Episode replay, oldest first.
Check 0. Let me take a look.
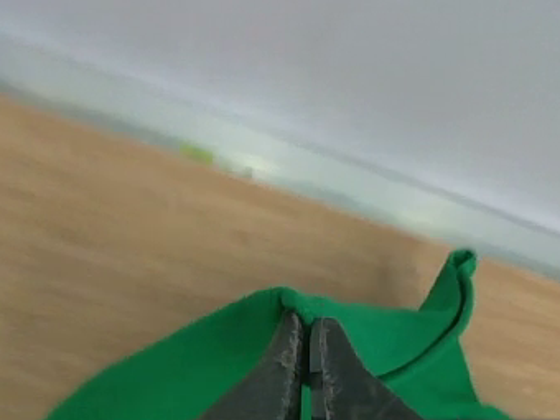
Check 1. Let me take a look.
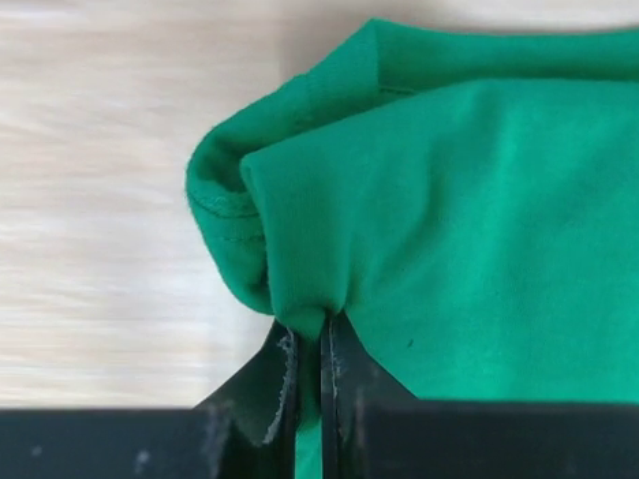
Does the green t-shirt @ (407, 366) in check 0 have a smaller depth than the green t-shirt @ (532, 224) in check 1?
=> No.
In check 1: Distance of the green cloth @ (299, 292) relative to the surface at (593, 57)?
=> 4 in.
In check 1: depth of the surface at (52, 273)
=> 7 in.
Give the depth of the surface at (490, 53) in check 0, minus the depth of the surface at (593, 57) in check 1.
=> 5 in.
